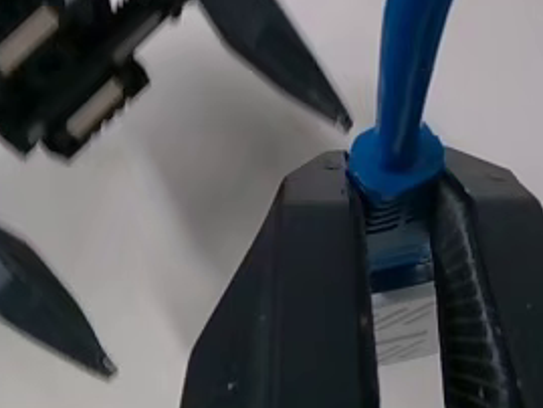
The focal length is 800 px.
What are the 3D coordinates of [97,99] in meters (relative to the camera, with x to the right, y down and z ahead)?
(-0.046, -0.028, 0.214)

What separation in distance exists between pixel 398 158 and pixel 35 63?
142 mm

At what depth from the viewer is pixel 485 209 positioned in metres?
0.077

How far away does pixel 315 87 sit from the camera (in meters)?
0.200

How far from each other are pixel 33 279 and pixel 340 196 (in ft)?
0.422

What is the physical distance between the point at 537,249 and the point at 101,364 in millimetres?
134

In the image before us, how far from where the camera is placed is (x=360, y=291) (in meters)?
0.069

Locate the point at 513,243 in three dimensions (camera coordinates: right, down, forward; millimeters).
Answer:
(22, 4, 73)

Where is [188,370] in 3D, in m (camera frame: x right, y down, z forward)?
(-0.007, 0.014, 0.069)

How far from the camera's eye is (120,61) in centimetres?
21.8

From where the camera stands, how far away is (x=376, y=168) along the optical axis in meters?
0.087

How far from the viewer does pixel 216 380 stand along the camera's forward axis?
6.6 cm

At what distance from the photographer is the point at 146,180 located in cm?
31.5

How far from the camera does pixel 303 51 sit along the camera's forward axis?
20.3cm

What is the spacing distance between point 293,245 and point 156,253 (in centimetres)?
22.8

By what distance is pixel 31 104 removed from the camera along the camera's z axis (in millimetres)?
205

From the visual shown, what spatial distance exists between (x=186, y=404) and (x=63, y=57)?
0.524 ft
